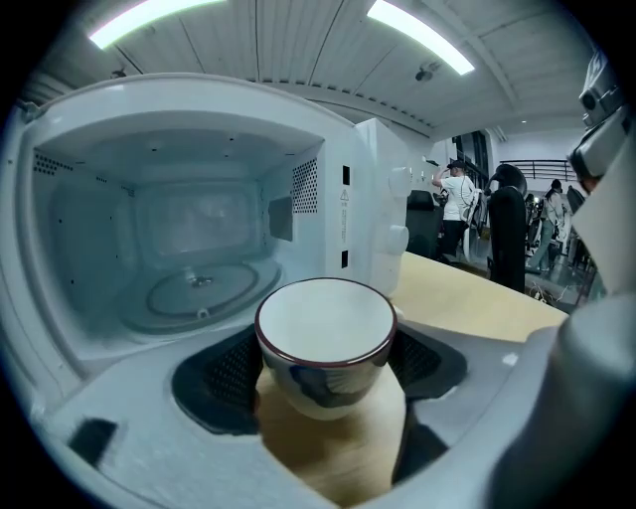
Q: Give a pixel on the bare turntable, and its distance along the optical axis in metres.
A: column 205, row 288, 0.170 m
